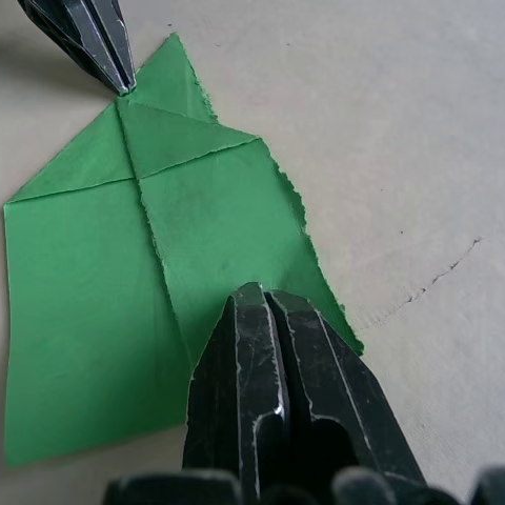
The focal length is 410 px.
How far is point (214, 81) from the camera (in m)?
0.148
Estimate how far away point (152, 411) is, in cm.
9.3
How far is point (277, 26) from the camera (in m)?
0.162
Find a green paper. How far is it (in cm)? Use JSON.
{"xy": [166, 207], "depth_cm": 12.0}
